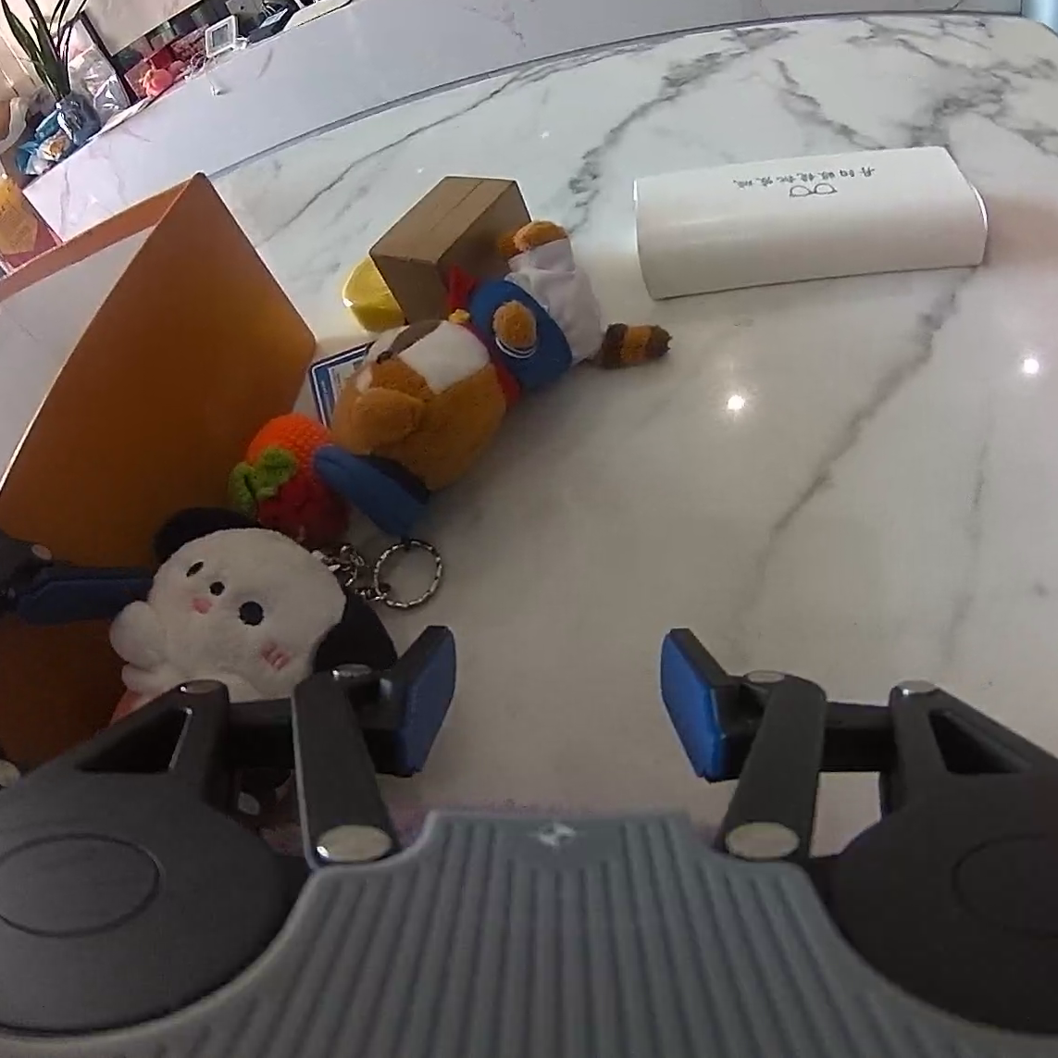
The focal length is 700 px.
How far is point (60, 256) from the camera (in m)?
0.306
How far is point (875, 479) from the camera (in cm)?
22.3
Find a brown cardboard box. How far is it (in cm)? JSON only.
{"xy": [456, 228], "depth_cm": 27.4}
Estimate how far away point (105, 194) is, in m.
1.778
